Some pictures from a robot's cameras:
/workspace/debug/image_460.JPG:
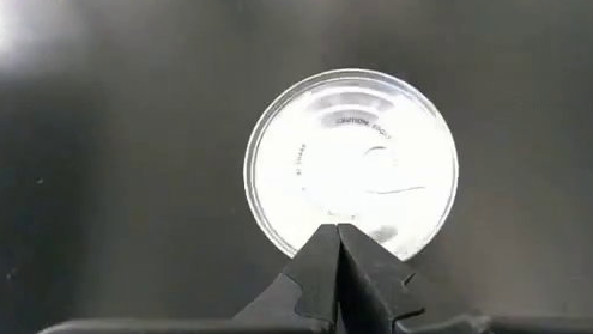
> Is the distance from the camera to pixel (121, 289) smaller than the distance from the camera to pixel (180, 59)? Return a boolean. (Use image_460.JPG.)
true
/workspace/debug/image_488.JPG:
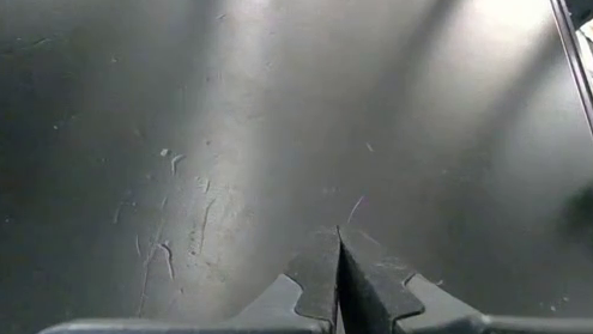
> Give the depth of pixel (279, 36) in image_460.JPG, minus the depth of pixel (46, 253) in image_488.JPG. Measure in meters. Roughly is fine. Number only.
0.05
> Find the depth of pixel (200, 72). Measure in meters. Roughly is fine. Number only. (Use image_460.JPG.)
0.22
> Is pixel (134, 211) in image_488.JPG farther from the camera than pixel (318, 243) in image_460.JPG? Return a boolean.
true
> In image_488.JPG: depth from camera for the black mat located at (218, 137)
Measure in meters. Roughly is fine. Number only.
0.22
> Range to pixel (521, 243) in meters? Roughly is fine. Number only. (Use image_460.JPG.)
0.17
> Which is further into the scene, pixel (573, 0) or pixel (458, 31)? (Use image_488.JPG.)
pixel (573, 0)
